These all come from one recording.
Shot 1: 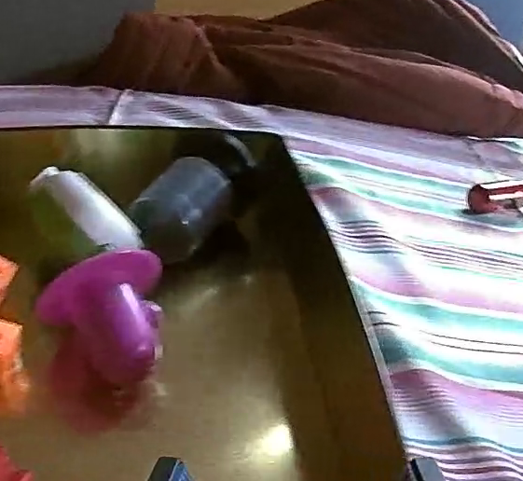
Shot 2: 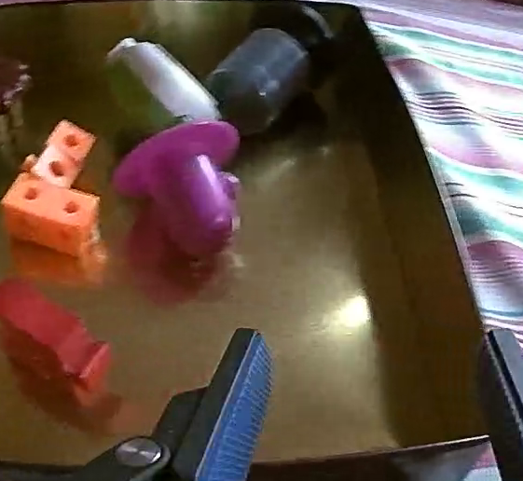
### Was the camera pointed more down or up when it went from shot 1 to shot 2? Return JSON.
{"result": "down"}

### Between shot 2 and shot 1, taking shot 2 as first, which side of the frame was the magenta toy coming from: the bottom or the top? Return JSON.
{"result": "the top"}

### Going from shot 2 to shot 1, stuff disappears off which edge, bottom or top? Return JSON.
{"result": "bottom"}

